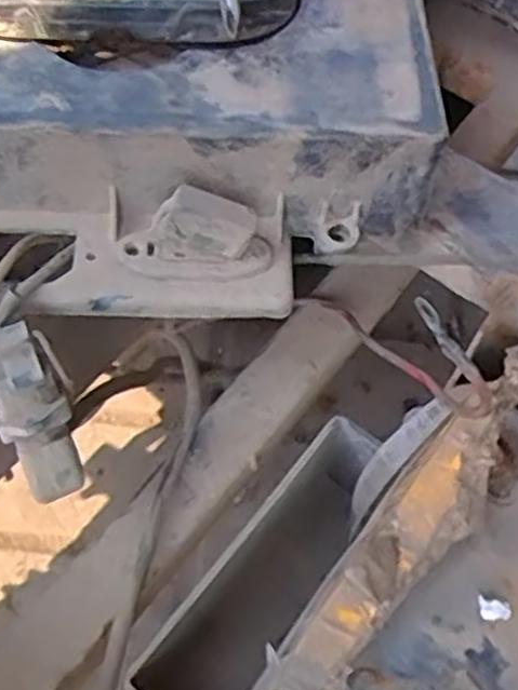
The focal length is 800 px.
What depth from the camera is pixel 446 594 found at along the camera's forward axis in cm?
25.0

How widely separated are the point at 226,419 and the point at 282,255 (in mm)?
78

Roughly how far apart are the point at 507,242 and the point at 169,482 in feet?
0.484

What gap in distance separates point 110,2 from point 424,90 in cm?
10.2

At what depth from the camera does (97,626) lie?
27.4 centimetres

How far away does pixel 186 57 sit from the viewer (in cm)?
24.5

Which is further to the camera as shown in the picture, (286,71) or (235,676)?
(235,676)

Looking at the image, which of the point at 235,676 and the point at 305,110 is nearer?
the point at 305,110

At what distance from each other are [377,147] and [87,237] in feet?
0.325

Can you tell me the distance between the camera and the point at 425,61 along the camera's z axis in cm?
25.2

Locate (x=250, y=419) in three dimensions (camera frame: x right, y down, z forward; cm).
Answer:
(-0.3, 2.8, 31.0)

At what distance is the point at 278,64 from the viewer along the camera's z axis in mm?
247

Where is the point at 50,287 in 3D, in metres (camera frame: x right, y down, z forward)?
(-0.066, -0.018, 0.251)

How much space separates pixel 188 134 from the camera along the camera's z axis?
0.765ft

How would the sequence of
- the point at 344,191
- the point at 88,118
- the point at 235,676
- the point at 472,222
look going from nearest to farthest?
the point at 88,118, the point at 344,191, the point at 472,222, the point at 235,676

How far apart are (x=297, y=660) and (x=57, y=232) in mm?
150

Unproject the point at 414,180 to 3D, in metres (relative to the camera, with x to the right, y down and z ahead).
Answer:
(0.050, -0.053, 0.252)

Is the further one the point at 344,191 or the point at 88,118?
the point at 344,191

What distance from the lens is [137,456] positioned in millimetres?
606

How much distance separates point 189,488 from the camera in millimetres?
297

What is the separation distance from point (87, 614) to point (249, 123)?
0.555ft

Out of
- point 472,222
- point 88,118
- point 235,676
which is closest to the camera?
point 88,118

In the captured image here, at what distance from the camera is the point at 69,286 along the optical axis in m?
0.253
